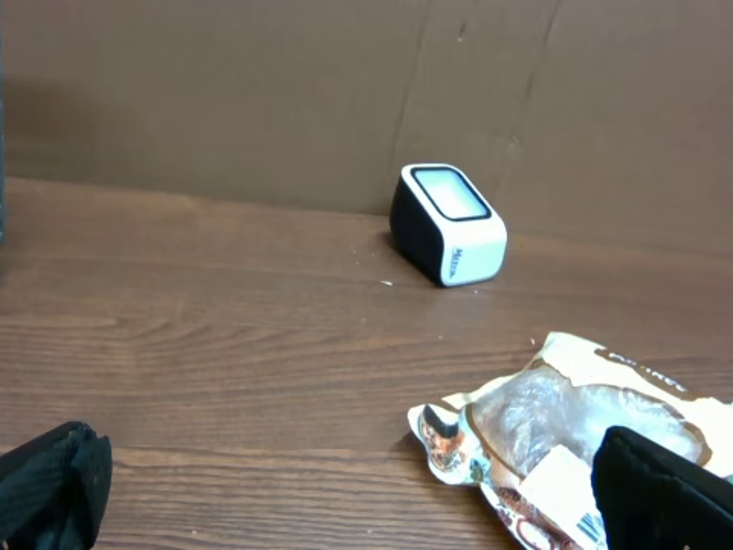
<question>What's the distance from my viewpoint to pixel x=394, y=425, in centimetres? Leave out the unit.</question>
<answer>33.5</answer>
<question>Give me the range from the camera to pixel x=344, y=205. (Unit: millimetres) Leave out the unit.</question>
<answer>637</answer>
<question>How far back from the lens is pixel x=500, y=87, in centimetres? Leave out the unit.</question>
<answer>58.8</answer>
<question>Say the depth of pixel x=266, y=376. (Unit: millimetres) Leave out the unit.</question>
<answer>350</answer>
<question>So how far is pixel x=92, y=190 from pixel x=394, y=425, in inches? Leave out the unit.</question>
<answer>17.5</answer>
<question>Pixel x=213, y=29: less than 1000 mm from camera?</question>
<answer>yes</answer>
